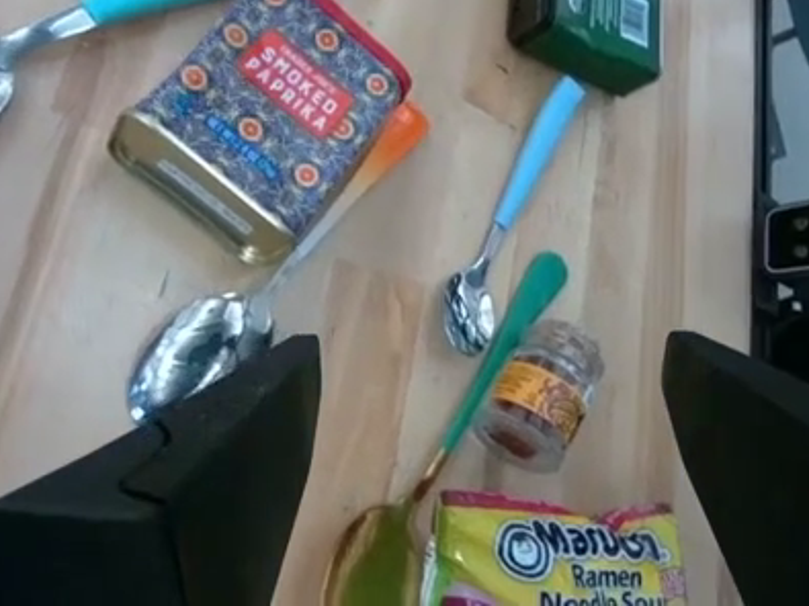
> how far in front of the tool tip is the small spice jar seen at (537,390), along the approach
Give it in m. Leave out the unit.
0.129
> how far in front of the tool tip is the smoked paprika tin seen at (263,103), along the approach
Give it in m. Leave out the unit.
0.118
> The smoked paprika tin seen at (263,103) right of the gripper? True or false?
False
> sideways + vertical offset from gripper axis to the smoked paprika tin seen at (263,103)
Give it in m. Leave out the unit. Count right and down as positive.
-0.066, -0.025
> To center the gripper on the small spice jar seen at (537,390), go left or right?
right
